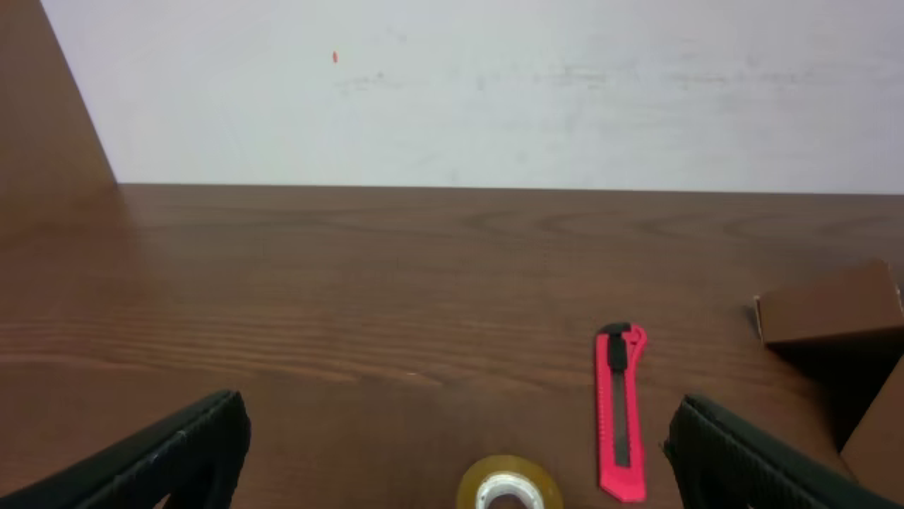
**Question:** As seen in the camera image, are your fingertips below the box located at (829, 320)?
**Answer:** yes

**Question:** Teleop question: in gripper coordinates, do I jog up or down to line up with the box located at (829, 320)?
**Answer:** down

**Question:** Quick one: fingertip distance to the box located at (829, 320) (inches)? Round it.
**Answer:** 12

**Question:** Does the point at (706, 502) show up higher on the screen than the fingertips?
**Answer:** no

